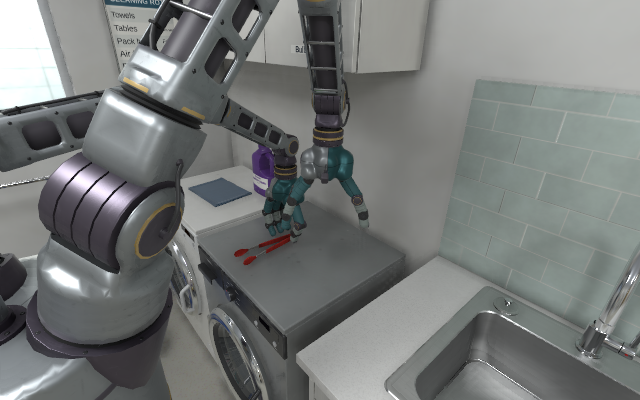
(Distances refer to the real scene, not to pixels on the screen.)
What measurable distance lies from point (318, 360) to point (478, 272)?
595 millimetres

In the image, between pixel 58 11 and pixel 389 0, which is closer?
pixel 389 0

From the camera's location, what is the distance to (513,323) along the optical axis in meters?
0.869

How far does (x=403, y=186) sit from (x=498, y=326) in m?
0.517

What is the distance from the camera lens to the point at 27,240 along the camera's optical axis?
5.199ft

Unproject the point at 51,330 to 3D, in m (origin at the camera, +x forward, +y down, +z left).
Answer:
(0.429, 0.171, 0.353)

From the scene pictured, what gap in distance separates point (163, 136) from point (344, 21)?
0.604 meters

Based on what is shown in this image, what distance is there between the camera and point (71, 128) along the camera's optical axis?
610 mm

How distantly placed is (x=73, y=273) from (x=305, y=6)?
54.8cm

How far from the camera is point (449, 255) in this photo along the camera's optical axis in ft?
3.605

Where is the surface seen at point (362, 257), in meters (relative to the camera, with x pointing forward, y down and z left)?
(1.220, 0.215, -0.159)

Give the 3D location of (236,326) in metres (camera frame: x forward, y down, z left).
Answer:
(1.150, 0.445, 0.294)

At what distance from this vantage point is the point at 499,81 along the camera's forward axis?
84.2 centimetres

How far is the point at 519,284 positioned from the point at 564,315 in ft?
0.405

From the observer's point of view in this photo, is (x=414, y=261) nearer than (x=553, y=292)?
No

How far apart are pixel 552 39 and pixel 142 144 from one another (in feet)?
2.855

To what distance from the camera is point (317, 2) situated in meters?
0.568

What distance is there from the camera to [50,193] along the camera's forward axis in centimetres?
37.2

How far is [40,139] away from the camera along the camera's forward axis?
22.80 inches

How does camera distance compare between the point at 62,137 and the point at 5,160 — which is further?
the point at 62,137

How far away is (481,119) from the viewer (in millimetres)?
901

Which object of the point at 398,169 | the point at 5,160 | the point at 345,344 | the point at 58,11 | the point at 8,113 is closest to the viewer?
the point at 5,160

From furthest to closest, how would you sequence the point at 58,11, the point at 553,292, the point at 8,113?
the point at 58,11
the point at 553,292
the point at 8,113
